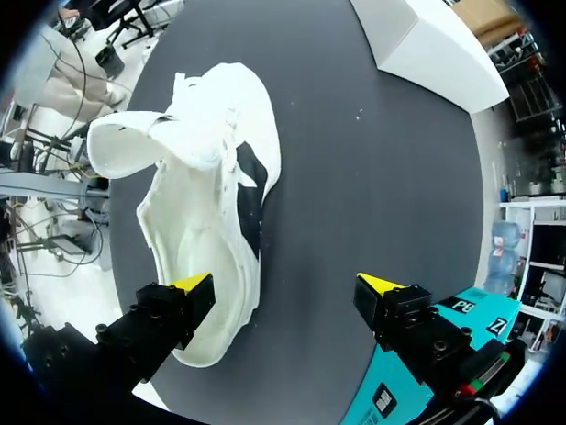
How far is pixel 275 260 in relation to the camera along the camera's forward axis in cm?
21.8

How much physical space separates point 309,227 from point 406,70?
1.026 feet

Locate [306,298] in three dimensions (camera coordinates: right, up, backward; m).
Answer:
(0.029, -0.106, -0.222)

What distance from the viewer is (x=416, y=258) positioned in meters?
0.237

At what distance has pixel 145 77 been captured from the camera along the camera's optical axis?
199 mm

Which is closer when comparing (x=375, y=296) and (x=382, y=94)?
(x=375, y=296)

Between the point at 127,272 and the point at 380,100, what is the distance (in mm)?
448

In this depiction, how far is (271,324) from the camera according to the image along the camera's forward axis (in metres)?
0.218

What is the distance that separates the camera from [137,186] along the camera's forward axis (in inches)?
7.98

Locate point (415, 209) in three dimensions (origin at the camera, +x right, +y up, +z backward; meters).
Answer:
(0.193, 0.003, -0.236)

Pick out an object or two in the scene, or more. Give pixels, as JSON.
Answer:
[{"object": "shoe", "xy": [211, 220]}]

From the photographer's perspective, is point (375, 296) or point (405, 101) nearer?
point (375, 296)

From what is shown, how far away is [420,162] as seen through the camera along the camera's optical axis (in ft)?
0.780

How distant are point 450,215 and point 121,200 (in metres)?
0.520

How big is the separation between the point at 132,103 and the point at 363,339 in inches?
20.09

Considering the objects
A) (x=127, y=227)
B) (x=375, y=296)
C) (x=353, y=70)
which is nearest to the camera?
(x=375, y=296)

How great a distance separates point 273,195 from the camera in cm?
21.8

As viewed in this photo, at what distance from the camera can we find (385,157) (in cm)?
23.1
